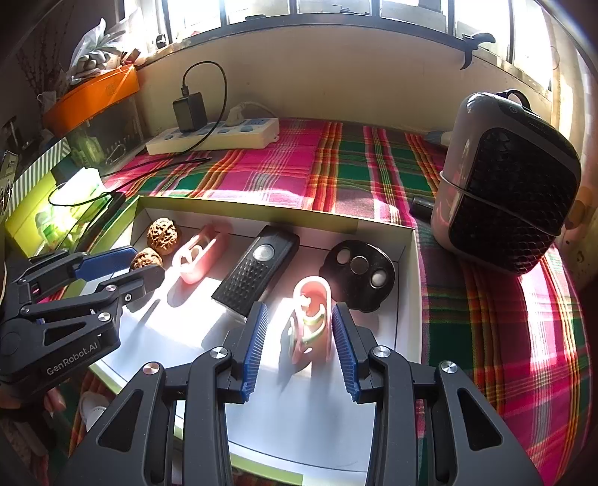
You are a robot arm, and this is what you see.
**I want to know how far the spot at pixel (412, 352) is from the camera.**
9.2 centimeters

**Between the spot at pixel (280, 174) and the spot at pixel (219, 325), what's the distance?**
17.8 centimeters

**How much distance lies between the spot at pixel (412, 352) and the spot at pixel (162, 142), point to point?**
45.2 centimeters

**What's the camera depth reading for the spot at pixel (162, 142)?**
33.1 centimeters

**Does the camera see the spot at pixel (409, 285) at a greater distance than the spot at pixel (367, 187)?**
no

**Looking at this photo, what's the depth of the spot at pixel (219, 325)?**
13.6 centimeters

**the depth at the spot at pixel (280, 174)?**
24.9 centimeters

